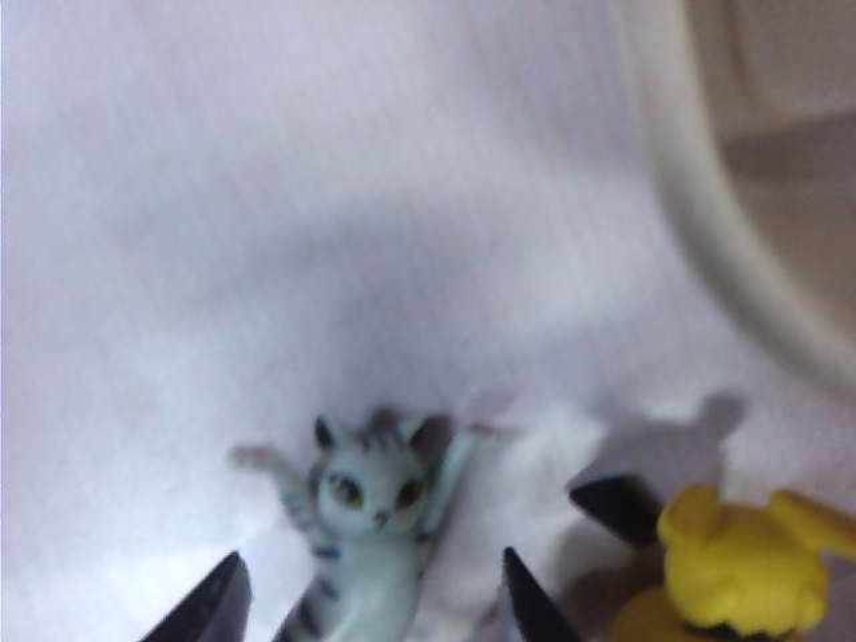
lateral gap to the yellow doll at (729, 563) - 5.3 cm right
